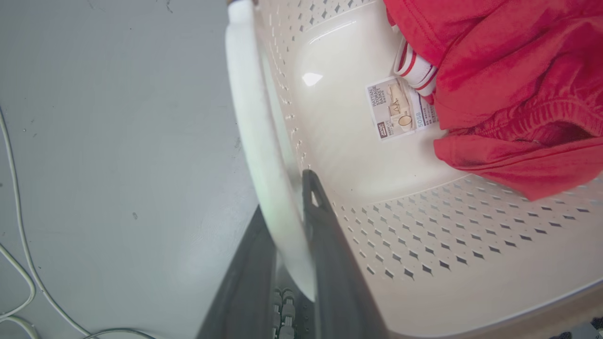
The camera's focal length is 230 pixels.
Out of the surface at <463, 248> and the surface at <413, 79>, which one is the farther away?

The surface at <413, 79>

For the log: distance between the surface at <463, 248> and the surface at <548, 125>?

Approx. 13.4 cm

the depth at the surface at <553, 141>?

Approx. 19.8 cm

How far into the scene is the surface at <359, 130>, counting from the camera?

Approx. 28.2 cm

Distance of the surface at <380, 221> from the lens?

Approx. 24.7 cm

For this image, determine the depth of the surface at <377, 221>.

Approx. 24.8 cm

Tell me how far it is between the surface at <553, 141> and the surface at <377, 221>.

Approx. 17.7 cm

What's the camera depth reading for the surface at <548, 125>?

Approx. 19.4 cm

